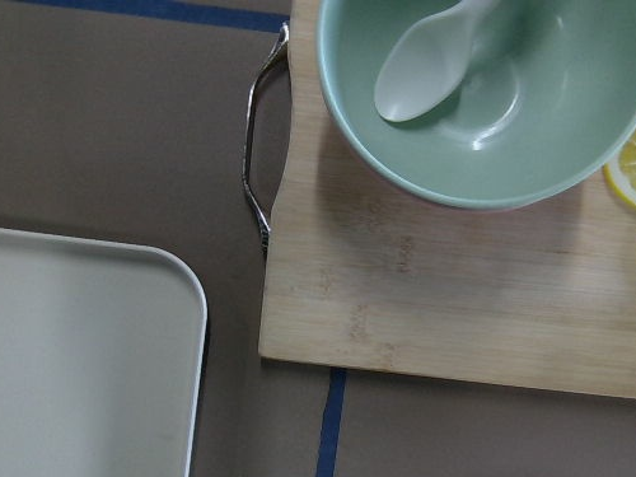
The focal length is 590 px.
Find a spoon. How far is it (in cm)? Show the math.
Position in the image: (424, 69)
Endpoints: (400, 38), (466, 71)
Size in pixels = √((466 − 400)² + (71 − 38)²) = 74 px
True size ≈ 3.4 cm
Distance = focal length × true size ÷ size in pixels = 590 × 3.4 ÷ 74 = 27.1 cm
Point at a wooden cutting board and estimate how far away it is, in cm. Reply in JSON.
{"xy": [537, 295], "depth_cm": 31.1}
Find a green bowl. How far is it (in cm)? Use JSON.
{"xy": [560, 83], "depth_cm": 27.0}
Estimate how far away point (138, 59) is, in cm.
31.7
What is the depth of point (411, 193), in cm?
24.1
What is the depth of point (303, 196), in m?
0.308
